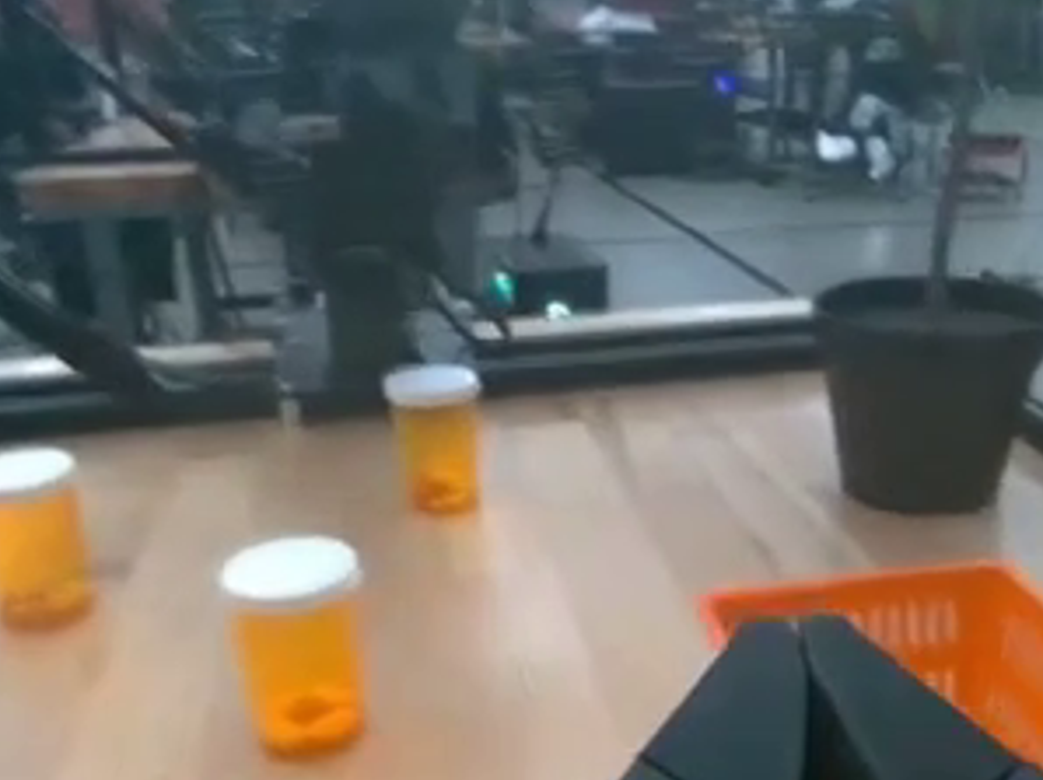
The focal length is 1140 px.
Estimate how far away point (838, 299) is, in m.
0.595
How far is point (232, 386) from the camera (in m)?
0.693
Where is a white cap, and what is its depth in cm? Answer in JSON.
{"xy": [295, 571], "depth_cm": 38.0}
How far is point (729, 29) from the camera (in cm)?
411.6
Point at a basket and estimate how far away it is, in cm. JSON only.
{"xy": [964, 620], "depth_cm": 39.6}
